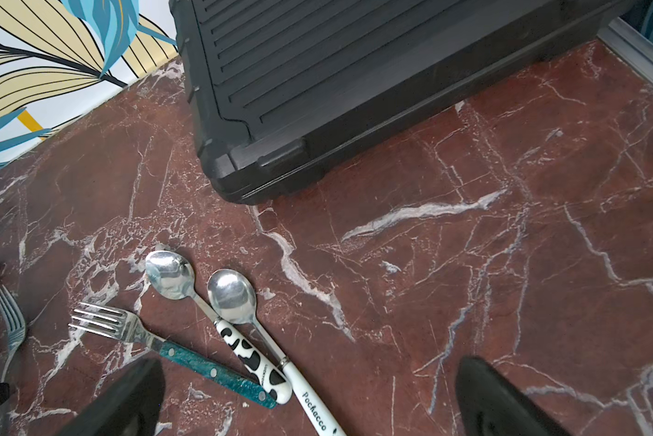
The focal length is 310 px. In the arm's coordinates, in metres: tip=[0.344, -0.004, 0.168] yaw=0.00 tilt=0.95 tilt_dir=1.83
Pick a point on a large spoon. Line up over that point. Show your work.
Large spoon: pixel (170, 271)
Going straight down, the gripper lands at: (379, 361)
Offset right in the picture ~ -0.180 m
Offset up in the picture ~ 0.067 m
Picture right, in the arm's axes = (cos(yaw), sin(yaw)) = (cos(0.00), sin(0.00)) = (1.000, 0.000)
Picture up, in the arm's axes = (-sin(yaw), cos(yaw)) = (0.000, 1.000)
Move = offset right * picture right + offset up * picture up = -0.180 * (1.000, 0.000) + 0.067 * (0.000, 1.000) = (-0.180, 0.067) m
Target = tip + move = (0.344, -0.004) + (-0.180, 0.067) = (0.164, 0.063) m
Length of the move = sqrt((-0.180)**2 + 0.067**2) = 0.192 m
Lined up to begin with (within 0.02 m)? 0.192 >= 0.02, so no
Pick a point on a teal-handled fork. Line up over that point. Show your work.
Teal-handled fork: pixel (108, 321)
Going straight down, the gripper lands at: (379, 361)
Offset right in the picture ~ -0.269 m
Offset up in the picture ~ 0.030 m
Picture right, in the arm's axes = (cos(yaw), sin(yaw)) = (cos(0.00), sin(0.00)) = (1.000, 0.000)
Picture up, in the arm's axes = (-sin(yaw), cos(yaw)) = (0.000, 1.000)
Move = offset right * picture right + offset up * picture up = -0.269 * (1.000, 0.000) + 0.030 * (0.000, 1.000) = (-0.269, 0.030) m
Target = tip + move = (0.344, -0.004) + (-0.269, 0.030) = (0.075, 0.026) m
Length of the move = sqrt((-0.269)**2 + 0.030**2) = 0.271 m
Lined up to begin with (within 0.02 m)? 0.271 >= 0.02, so no
